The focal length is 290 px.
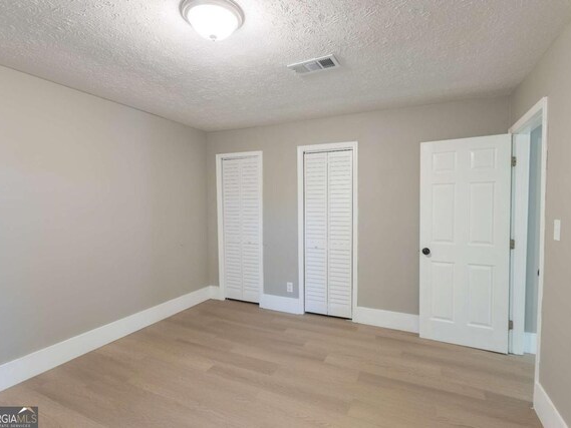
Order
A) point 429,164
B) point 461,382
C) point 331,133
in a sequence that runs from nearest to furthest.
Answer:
point 461,382 → point 429,164 → point 331,133

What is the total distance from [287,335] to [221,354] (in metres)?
0.72

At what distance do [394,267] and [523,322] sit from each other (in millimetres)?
1191

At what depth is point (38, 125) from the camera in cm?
240

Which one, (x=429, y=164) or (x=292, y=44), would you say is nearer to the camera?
(x=292, y=44)

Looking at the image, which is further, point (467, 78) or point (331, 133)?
point (331, 133)

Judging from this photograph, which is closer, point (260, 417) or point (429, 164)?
point (260, 417)

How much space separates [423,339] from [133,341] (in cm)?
293

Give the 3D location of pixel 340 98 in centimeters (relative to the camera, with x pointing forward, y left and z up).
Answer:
(278, -54, 112)

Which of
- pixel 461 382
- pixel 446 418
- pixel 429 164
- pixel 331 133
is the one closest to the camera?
pixel 446 418

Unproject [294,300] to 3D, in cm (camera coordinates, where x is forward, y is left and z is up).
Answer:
(371, -12, -111)

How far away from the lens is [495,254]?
258 centimetres

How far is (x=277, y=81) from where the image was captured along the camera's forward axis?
95.0 inches

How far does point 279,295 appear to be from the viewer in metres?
3.80

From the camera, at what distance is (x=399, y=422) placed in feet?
5.94

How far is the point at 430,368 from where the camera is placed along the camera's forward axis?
2378 millimetres

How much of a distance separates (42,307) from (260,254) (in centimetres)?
224

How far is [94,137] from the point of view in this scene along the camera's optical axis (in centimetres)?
279

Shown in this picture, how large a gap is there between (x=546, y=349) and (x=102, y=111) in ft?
13.3

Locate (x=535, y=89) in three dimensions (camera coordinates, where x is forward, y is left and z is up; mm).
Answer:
(2038, -1831, 910)

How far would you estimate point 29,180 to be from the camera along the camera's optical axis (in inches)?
92.4

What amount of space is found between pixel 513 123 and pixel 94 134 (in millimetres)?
3882

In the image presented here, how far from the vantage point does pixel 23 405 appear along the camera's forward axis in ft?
6.72
